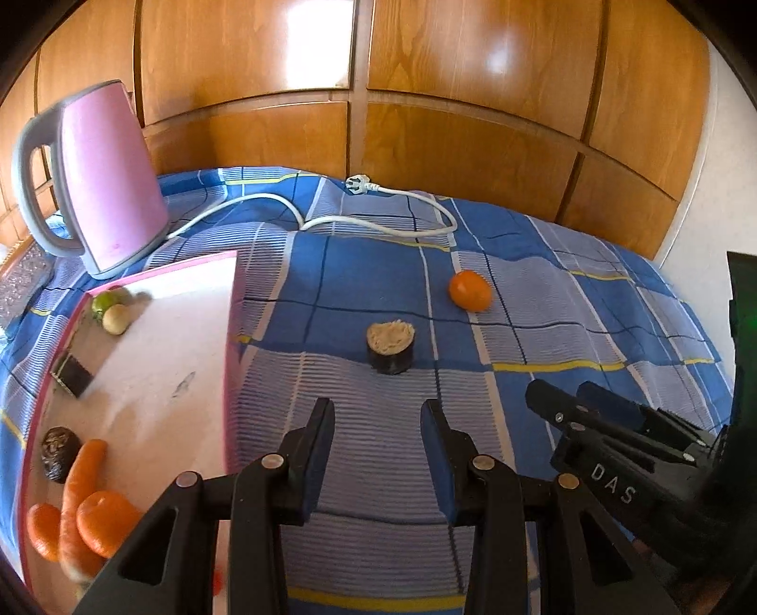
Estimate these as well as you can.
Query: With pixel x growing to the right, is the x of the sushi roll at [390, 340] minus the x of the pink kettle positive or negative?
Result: positive
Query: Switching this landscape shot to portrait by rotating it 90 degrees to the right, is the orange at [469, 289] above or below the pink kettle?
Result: below
